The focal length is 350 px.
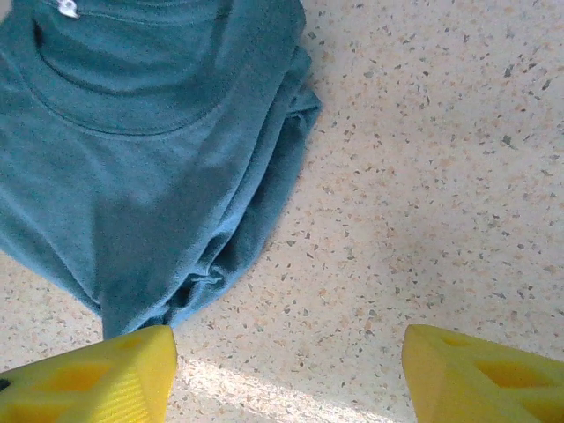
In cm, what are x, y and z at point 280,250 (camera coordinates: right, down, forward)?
(-0.1, 1.9, 18.2)

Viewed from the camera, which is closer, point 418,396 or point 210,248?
point 418,396

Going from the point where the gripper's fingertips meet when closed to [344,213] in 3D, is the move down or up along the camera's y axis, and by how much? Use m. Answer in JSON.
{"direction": "up", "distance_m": 0.035}

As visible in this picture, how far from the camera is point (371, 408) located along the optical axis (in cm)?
16.0

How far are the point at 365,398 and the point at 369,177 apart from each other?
105mm

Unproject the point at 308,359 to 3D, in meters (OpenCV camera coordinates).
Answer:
(0.013, 0.072, 0.171)

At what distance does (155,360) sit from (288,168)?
11.9 centimetres

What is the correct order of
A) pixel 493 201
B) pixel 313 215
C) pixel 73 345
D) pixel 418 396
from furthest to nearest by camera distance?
pixel 73 345, pixel 313 215, pixel 493 201, pixel 418 396

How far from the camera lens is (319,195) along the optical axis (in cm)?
17.8

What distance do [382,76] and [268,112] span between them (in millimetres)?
60

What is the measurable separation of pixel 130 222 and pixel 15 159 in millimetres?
87

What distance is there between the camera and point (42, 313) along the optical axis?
0.233 meters

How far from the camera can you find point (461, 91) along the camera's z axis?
0.526ft

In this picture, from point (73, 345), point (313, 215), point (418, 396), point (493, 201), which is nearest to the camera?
point (418, 396)

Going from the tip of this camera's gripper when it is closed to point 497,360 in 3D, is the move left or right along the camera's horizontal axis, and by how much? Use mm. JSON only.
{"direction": "right", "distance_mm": 43}

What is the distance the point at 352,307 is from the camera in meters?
0.167

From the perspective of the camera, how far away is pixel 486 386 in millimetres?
61

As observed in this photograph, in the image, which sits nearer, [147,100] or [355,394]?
[355,394]

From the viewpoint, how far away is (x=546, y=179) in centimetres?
14.6

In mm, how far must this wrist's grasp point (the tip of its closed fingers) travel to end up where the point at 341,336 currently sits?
83

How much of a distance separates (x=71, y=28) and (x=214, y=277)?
16.5 centimetres

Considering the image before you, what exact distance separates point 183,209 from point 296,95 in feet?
0.270

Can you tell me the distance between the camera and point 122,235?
190mm

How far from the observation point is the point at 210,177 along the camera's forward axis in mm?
175

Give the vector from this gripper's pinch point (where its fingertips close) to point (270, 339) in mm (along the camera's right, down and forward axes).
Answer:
(-8, 30, 86)

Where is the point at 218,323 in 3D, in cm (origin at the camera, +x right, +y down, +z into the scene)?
(-3.6, 6.0, 18.9)

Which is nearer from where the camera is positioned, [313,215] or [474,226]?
[474,226]
